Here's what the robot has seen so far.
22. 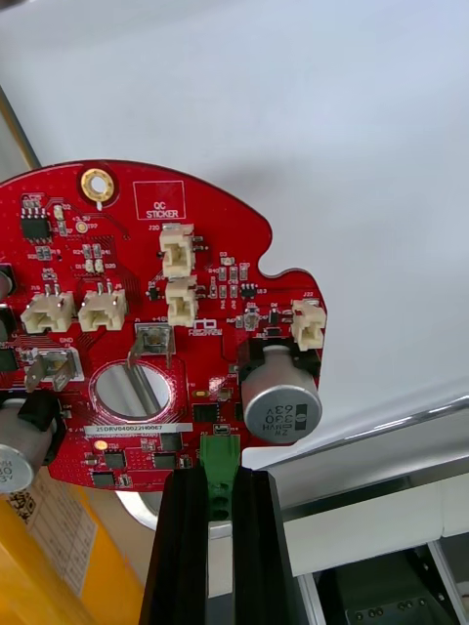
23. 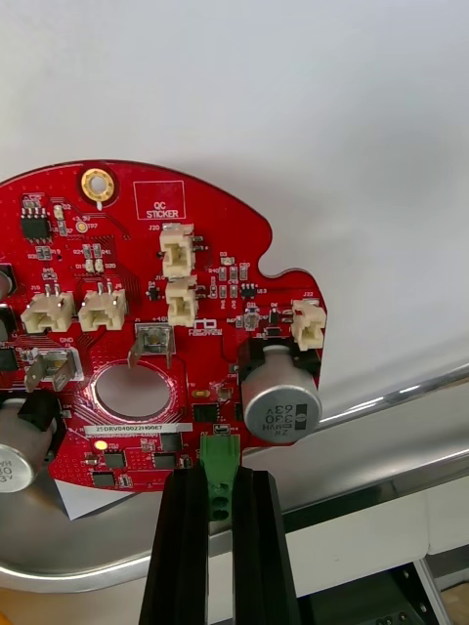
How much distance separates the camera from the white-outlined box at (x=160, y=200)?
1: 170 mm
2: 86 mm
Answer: 2: 86 mm
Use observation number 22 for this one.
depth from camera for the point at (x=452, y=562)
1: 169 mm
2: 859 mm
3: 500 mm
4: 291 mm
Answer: 3: 500 mm
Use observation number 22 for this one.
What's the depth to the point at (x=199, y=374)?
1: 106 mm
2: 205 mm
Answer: 1: 106 mm
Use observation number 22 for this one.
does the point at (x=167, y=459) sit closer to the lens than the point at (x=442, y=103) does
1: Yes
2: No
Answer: 1: Yes
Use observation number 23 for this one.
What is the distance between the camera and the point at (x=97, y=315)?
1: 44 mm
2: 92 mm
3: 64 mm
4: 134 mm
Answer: 2: 92 mm
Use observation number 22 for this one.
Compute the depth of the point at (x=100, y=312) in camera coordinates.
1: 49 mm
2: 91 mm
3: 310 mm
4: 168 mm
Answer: 2: 91 mm
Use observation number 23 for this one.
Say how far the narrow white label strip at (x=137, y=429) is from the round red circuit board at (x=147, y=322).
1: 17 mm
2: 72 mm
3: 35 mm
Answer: 3: 35 mm
